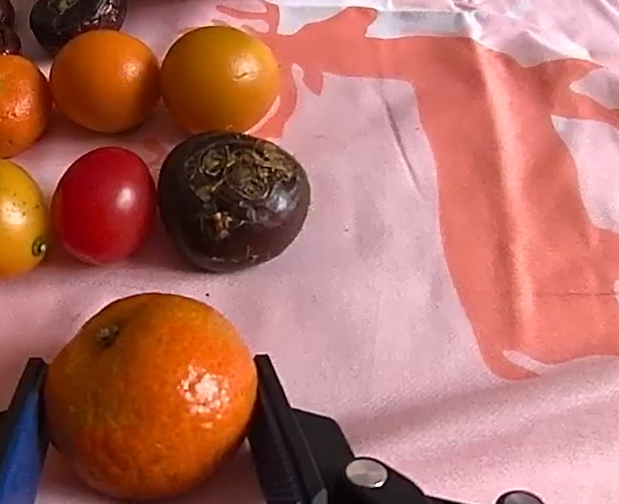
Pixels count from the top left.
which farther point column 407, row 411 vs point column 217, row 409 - Point column 407, row 411.
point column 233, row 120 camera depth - 16cm.
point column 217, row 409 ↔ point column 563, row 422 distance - 9cm.
